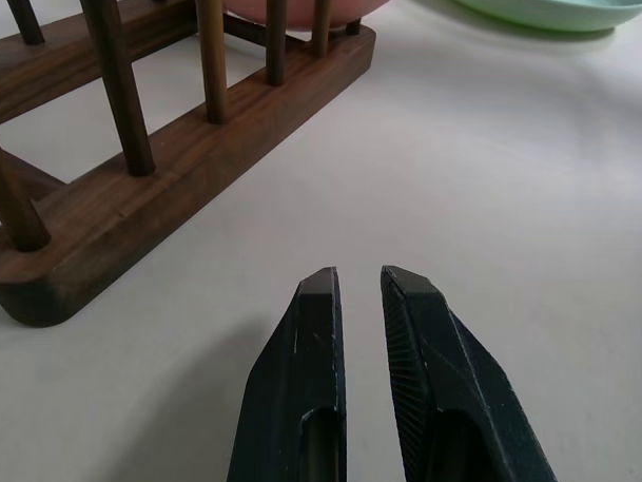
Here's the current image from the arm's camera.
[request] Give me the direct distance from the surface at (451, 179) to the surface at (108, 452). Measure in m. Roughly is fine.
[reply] 0.16 meters
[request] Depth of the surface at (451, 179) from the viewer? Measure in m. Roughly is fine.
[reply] 0.18 meters
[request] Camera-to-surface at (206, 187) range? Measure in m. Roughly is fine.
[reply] 0.15 meters
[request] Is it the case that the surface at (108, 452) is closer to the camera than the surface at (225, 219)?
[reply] yes
